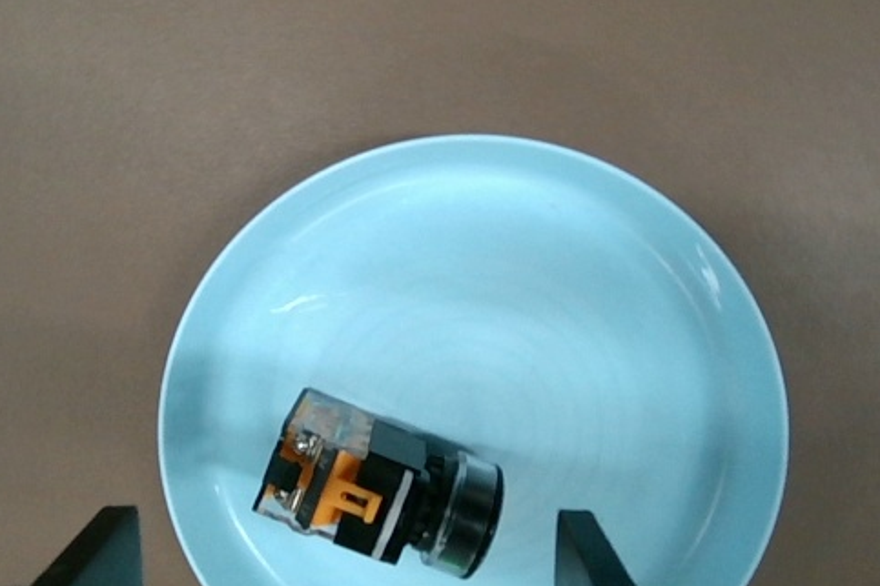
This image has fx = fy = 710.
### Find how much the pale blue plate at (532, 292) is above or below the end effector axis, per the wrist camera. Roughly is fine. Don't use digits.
Five centimetres up.

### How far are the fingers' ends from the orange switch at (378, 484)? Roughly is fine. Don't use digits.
Three centimetres.

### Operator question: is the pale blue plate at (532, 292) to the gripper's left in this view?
Nope.

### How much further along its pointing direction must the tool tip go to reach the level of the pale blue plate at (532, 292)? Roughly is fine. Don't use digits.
Six centimetres.

